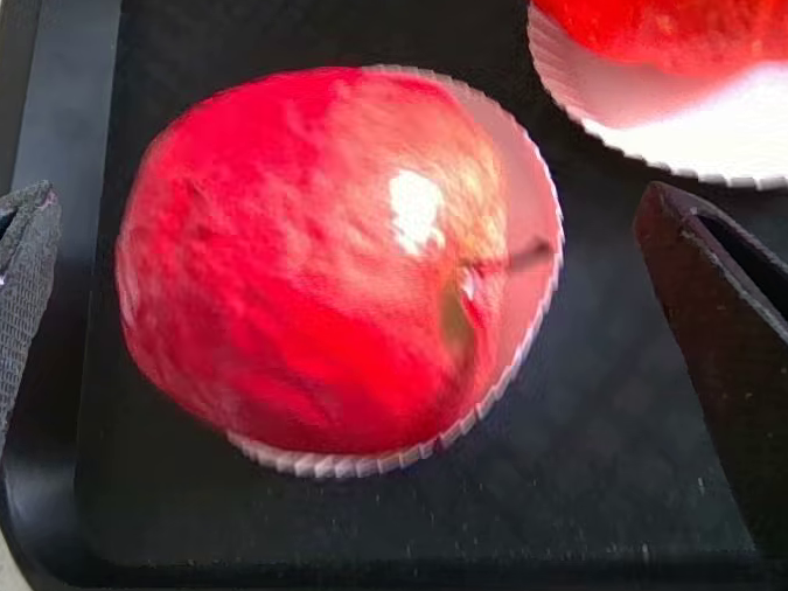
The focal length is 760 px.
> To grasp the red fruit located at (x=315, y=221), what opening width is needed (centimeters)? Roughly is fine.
The estimated width of the red fruit located at (x=315, y=221) is 7 centimetres.
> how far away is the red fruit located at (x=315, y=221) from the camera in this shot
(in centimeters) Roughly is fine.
The camera's distance to the red fruit located at (x=315, y=221) comes out to 12 centimetres.
